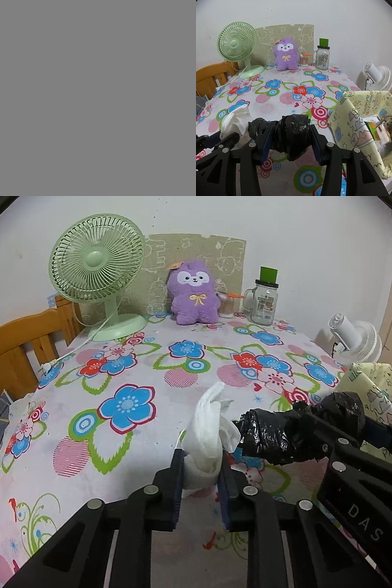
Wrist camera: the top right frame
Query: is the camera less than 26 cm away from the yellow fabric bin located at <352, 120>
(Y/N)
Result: Y.
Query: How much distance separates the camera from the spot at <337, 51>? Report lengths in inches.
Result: 22.3 in.
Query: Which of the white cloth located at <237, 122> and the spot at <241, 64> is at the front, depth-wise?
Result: The white cloth located at <237, 122>.
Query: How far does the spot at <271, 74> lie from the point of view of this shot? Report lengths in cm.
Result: 46.6 cm.
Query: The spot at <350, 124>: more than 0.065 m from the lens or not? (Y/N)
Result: Y.
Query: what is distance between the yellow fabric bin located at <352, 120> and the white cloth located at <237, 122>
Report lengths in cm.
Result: 17.8 cm.
